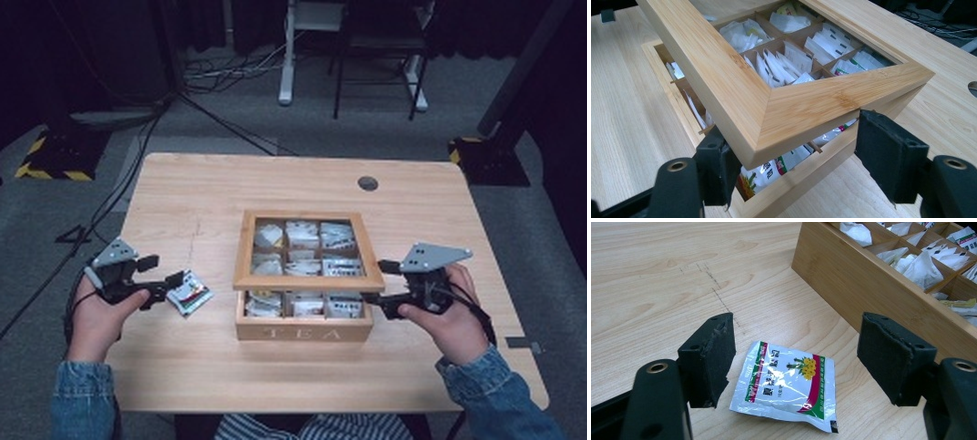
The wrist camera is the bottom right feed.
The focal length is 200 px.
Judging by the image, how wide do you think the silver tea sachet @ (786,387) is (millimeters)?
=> About 81 millimeters, judging by the image.
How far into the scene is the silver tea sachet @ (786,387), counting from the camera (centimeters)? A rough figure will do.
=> I'd estimate 16 centimeters.
